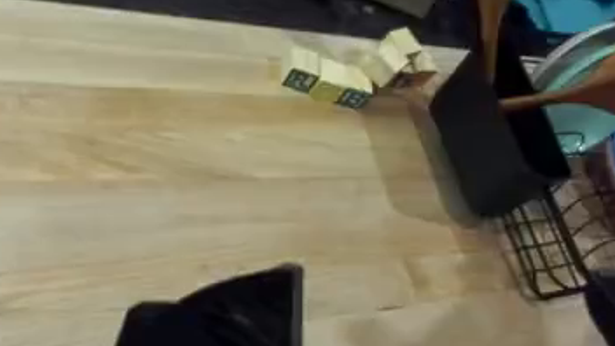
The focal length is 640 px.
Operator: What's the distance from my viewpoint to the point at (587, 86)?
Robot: 22 in
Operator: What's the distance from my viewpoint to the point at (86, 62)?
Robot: 22 in
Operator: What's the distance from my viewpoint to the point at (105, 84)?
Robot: 22 in
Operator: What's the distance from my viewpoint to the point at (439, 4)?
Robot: 94 in
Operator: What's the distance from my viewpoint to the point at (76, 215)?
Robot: 19 in
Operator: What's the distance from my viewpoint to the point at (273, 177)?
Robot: 23 in
